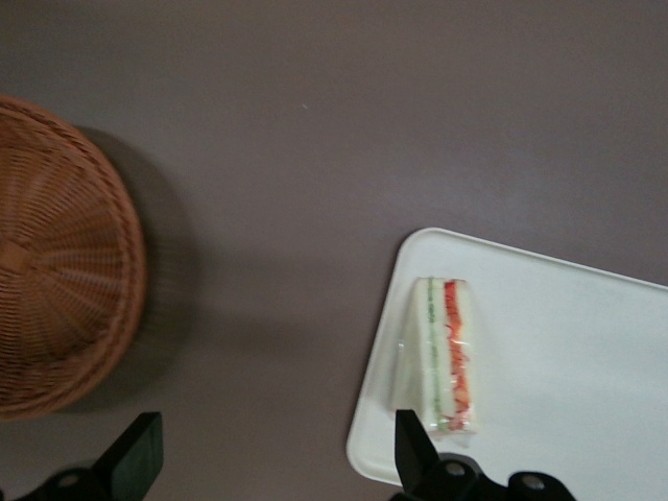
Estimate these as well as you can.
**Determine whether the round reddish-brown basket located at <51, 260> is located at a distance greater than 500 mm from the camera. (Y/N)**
N

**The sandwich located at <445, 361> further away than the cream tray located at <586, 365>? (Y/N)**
N

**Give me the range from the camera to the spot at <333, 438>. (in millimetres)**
423 mm

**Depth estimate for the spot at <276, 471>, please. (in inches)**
16.8 in

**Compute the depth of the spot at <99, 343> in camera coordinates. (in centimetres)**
39.9 cm

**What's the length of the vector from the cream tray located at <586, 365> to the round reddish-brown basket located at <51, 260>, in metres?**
0.548 m

